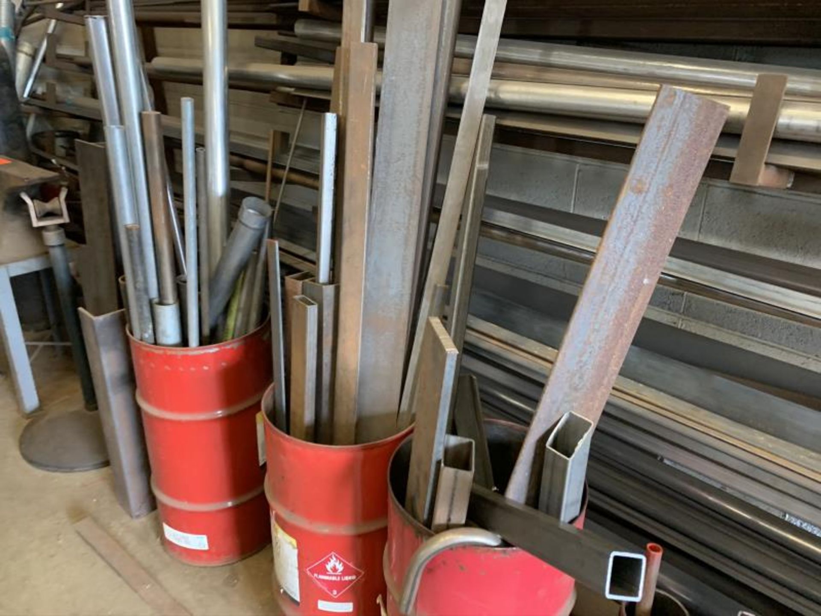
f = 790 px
**Please work out how wide the red metal drum at (x=206, y=443) is.
[1] 0.31 metres
[2] 0.15 metres**
[1]

**How long is the red metal drum at (x=206, y=443) in reality?
[1] 0.36 metres
[2] 0.60 metres**
[2]

**Find the depth of the metal stand with round base.
[1] 2.80 metres
[2] 13.54 metres
[3] 29.75 metres
[4] 6.16 metres**
[1]

**dist the red metal drum at (x=206, y=443) to the metal stand with round base at (x=65, y=442)?
[1] 0.45 metres
[2] 1.90 metres
[3] 0.92 metres**
[3]

